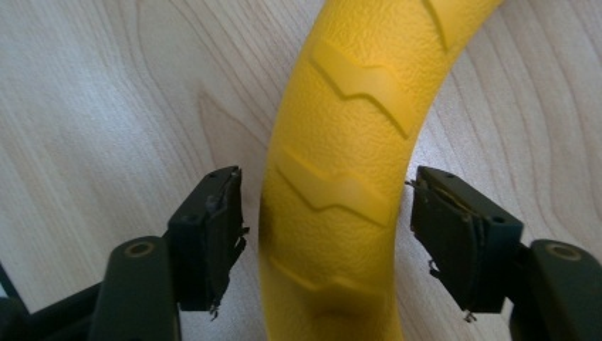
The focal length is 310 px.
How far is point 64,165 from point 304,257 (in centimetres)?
10.8

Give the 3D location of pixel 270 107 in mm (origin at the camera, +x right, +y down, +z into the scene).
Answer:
(-11, -24, 116)

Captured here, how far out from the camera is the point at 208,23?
0.114m

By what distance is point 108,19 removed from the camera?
11.4cm

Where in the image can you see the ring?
(341, 142)

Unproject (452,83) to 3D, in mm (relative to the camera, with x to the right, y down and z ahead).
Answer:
(56, -32, 114)

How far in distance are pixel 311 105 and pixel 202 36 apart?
0.224 feet

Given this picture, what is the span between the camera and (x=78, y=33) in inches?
4.51

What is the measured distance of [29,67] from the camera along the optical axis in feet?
0.380

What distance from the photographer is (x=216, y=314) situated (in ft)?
0.394

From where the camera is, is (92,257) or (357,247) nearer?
(357,247)

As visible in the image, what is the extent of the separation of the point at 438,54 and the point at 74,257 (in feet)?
0.477

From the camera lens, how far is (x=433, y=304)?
0.121 metres

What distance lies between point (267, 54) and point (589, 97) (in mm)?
121

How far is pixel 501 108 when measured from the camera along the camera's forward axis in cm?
11.5

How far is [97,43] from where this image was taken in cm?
11.5

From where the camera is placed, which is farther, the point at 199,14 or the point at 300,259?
the point at 199,14
